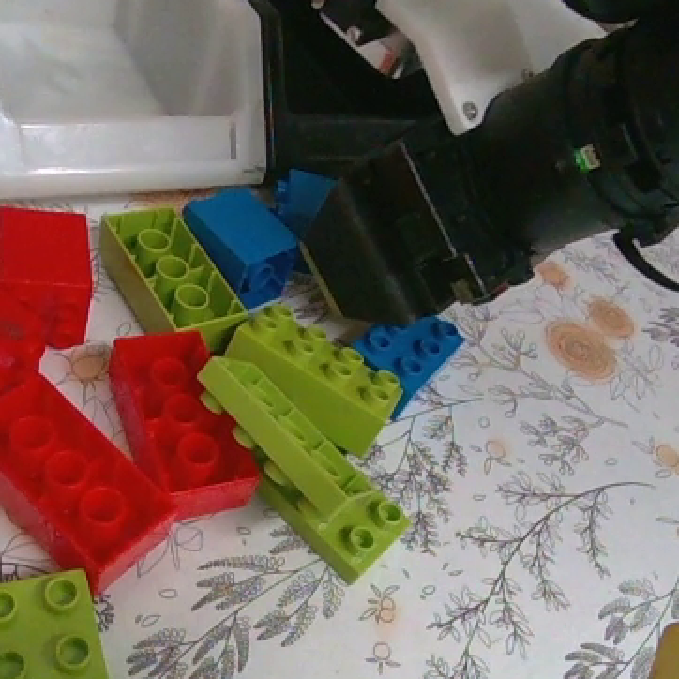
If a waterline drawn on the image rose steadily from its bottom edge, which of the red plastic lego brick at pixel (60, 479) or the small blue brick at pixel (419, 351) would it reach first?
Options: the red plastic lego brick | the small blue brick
the red plastic lego brick
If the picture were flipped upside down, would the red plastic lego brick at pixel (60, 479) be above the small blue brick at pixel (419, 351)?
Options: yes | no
yes
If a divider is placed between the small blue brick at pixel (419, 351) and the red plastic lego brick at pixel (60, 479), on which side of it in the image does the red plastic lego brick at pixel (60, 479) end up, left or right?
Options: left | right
left
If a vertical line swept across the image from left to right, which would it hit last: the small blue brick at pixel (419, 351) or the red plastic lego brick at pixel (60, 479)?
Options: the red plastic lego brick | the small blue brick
the small blue brick
